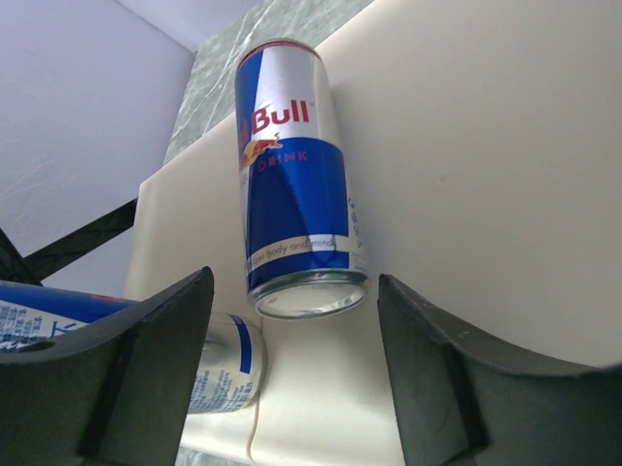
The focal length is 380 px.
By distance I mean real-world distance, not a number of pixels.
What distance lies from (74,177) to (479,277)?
1.575ft

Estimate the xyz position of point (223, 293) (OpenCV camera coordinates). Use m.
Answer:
(-0.057, 0.038, 0.251)

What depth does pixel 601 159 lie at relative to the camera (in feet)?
0.385

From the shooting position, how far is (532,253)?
0.124m

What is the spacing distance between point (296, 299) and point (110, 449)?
87mm

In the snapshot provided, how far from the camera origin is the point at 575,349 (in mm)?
109

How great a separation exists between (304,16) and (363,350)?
11.23 inches

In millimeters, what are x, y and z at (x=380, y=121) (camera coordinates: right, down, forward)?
(36, -57, 191)

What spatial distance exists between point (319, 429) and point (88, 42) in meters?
0.512

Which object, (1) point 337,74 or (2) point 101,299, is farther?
(1) point 337,74

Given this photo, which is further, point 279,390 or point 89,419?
point 279,390

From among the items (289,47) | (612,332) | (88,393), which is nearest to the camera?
(88,393)

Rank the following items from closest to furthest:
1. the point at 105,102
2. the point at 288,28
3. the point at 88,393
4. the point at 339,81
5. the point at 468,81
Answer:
the point at 88,393, the point at 468,81, the point at 339,81, the point at 288,28, the point at 105,102

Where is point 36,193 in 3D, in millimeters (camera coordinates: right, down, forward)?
(-316, -48, 435)

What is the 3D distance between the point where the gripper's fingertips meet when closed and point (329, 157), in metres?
0.055

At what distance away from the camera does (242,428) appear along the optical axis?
201 millimetres

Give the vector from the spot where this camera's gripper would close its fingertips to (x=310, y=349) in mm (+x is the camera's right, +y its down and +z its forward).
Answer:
(6, 37, 34)

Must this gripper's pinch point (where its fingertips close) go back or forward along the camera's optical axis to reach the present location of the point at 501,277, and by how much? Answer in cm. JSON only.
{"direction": "back", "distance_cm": 2.0}

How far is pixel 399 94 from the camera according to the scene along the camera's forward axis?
0.187 meters

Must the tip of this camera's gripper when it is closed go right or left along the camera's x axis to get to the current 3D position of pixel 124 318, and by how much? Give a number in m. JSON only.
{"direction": "left", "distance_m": 0.040}

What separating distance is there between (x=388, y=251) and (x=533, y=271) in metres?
0.058

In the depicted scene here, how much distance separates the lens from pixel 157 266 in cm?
33.7

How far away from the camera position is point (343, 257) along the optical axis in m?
0.142

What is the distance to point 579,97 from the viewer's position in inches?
4.99

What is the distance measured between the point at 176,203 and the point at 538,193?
0.294 m

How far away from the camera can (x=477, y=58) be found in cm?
16.0

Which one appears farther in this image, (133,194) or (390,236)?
(133,194)
